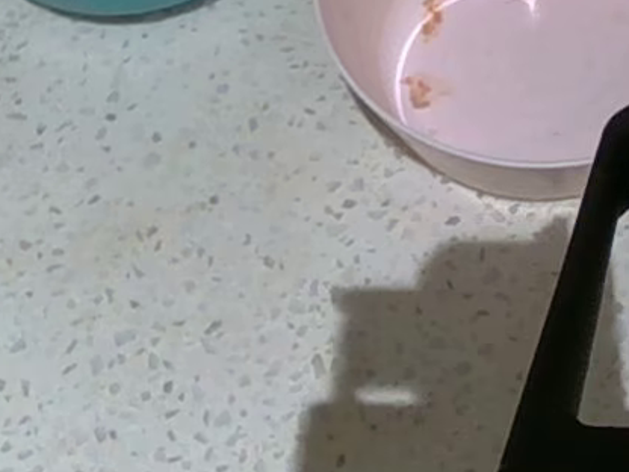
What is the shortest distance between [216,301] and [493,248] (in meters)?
0.078

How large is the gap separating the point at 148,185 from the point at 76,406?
65 millimetres

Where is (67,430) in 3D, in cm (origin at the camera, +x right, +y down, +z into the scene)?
(-6.2, 5.1, 29.0)

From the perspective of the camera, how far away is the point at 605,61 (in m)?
0.293

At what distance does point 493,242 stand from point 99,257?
112 mm

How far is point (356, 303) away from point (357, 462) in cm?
4.3

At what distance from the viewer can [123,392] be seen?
0.290 metres

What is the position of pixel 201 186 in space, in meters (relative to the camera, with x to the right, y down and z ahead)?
(-0.031, -0.015, 0.306)

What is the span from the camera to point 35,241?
0.312m

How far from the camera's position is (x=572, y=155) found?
28.5 cm

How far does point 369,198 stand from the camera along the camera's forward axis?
0.966ft

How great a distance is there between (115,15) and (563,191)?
5.74 inches

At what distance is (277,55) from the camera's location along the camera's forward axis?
31.8cm

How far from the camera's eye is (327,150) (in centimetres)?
30.3

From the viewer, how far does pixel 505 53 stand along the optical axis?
29.9 cm

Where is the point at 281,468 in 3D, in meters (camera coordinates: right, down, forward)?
(-0.007, 0.061, 0.273)

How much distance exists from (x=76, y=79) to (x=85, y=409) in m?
0.102

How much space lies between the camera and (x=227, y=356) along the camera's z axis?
0.287 m
